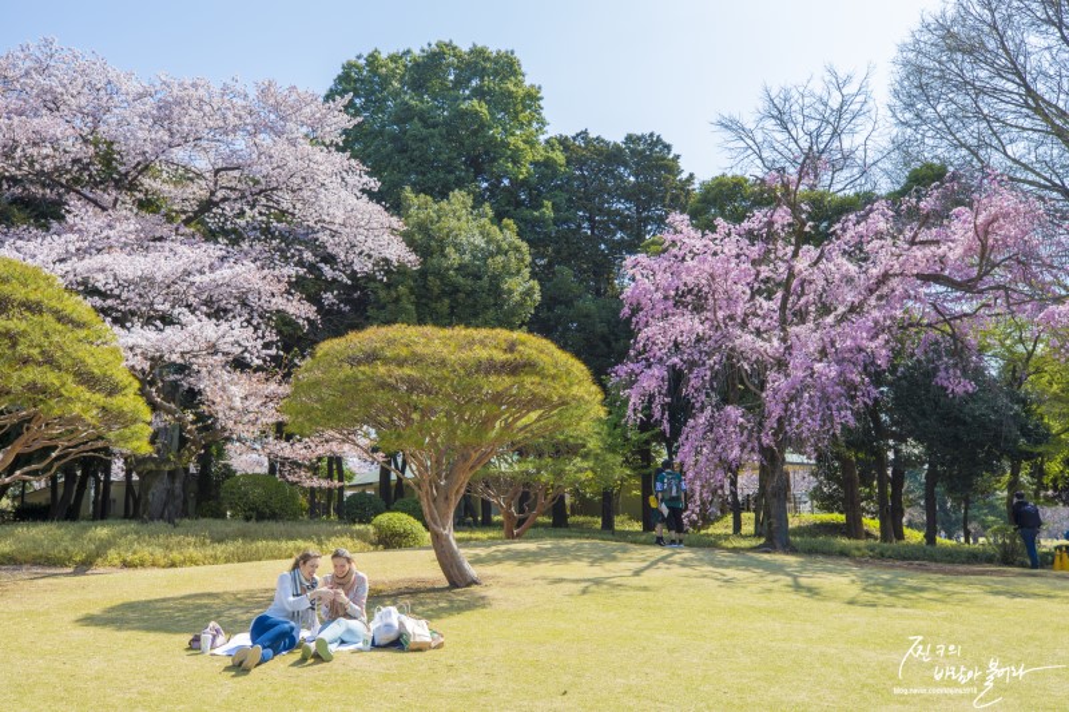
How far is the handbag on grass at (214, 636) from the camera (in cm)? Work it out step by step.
Opposite edges: (189, 649), (220, 625)
Actual span ~ 38.7 cm
Span in pixels = sqrt((220 - 189)**2 + (649 - 625)**2) = 39 px
Focal length ~ 820 px
Depth = focal length * actual span / span in pixels = 820 * 38.7 / 39 = 813.7 cm
